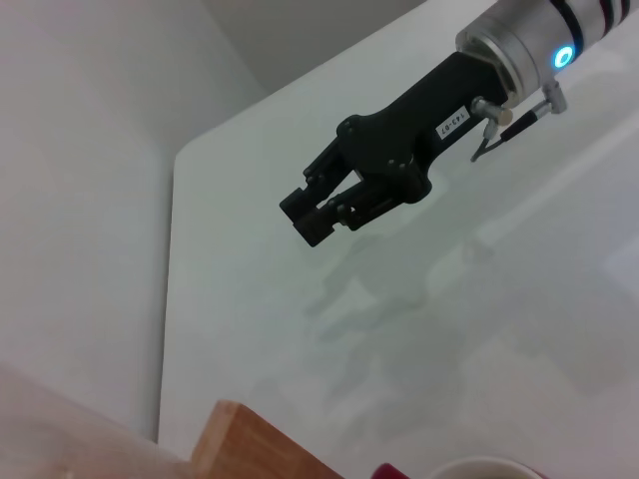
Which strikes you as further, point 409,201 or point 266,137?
point 266,137

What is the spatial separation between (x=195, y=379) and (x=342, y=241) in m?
0.149

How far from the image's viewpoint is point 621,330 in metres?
0.314

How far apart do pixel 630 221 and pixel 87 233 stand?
39.4 cm

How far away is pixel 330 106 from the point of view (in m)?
0.554

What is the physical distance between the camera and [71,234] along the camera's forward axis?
481mm

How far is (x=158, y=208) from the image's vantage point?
24.19 inches

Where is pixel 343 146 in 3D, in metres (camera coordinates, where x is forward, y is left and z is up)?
(0.323, -0.016, 0.051)

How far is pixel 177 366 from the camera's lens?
0.468 meters

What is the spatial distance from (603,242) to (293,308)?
0.206 metres

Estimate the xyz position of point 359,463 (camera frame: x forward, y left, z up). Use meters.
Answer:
(0.345, -0.026, -0.125)

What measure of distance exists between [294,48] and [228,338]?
0.664 metres

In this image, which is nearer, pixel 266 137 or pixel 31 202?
pixel 31 202

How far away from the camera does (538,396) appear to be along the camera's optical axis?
1.036 feet

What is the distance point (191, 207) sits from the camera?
58.2 cm

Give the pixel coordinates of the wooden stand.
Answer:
(255, 443)

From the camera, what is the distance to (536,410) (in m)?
0.312

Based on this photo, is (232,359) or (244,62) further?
(244,62)
